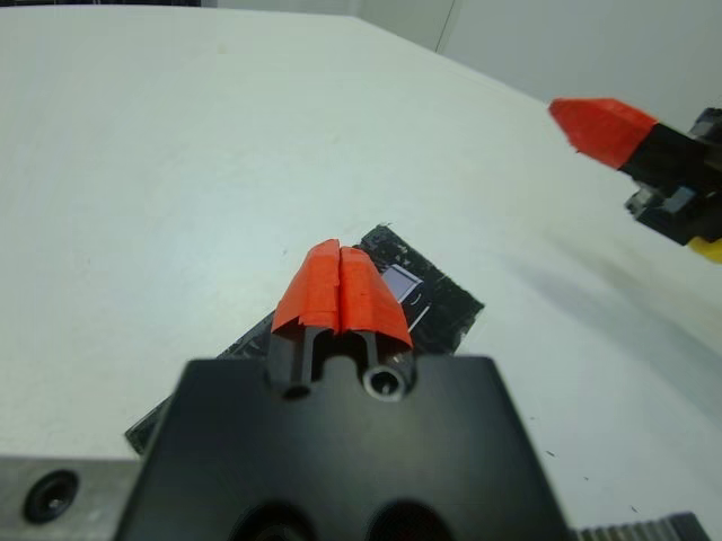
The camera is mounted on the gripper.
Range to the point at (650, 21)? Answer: ~503 millimeters
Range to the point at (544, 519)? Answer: ~40 millimeters
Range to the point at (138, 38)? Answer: ~373 millimeters
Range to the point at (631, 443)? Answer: ~156 millimeters
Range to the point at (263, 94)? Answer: ~343 millimeters
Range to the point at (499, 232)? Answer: ~262 millimeters
